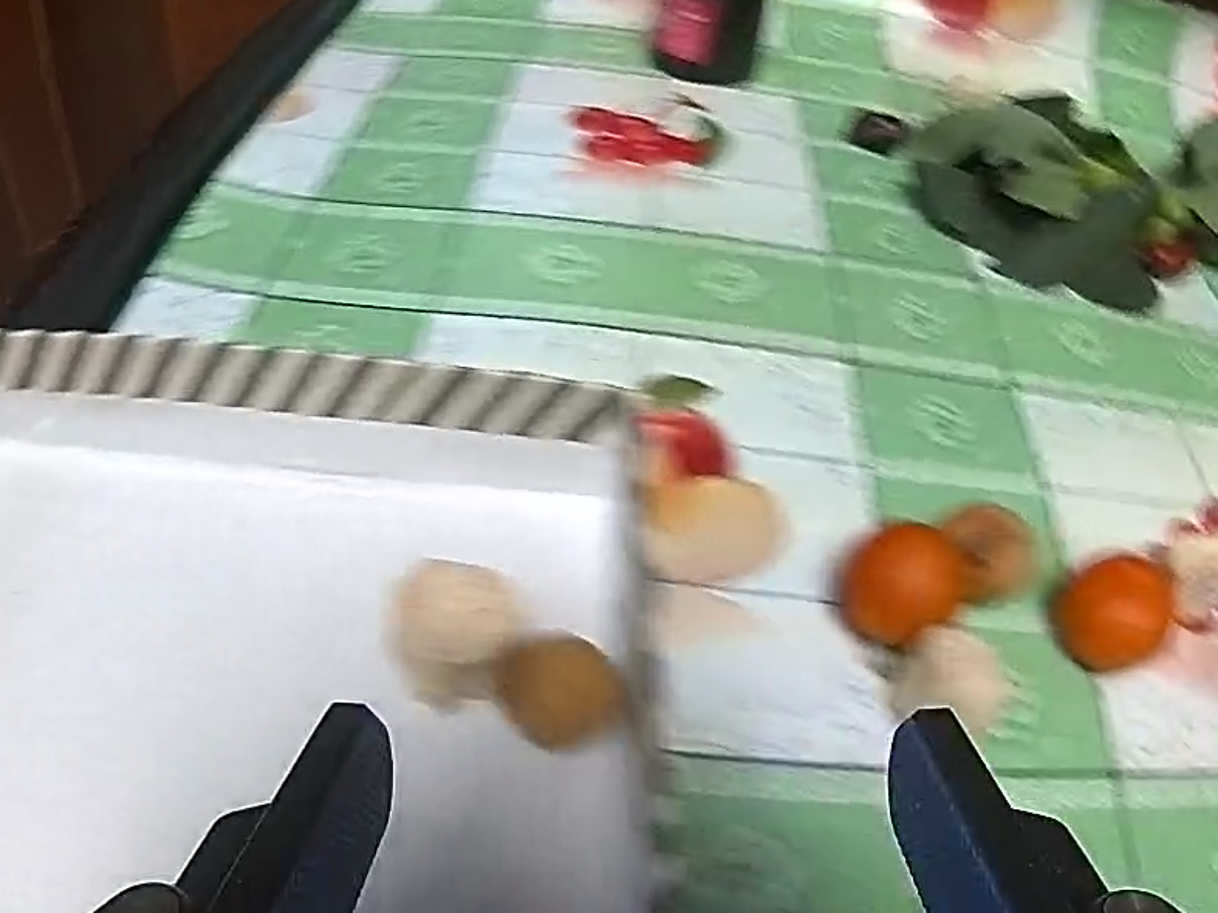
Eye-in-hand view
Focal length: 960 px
Query: Camera-to-dark jar at (708, 6) range, in inches? Digits only.
Result: 15.9
Query: What's the range from the camera to the pale fruit at (455, 625), in inches? Digits only.
Result: 7.7
Query: how far is it the brown fruit at (564, 690) to the pale fruit at (455, 625)
Answer in inches. Digits only.
Result: 1.0
Query: What does the pale fruit at (455, 625) measure across, in inches? Digits only.
Result: 1.0
Query: What's the distance from my viewpoint to the brown fruit at (564, 690), in inches? Digits only.
Result: 7.6
